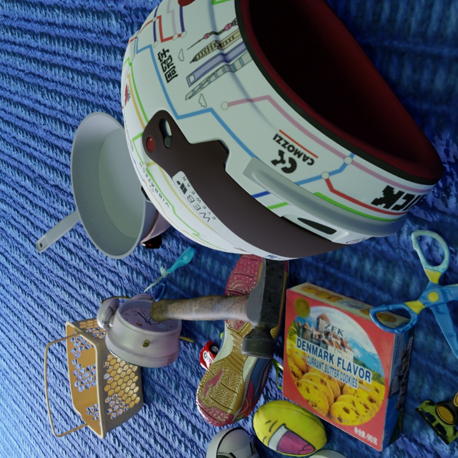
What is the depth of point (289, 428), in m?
0.70
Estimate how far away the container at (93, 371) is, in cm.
102.7
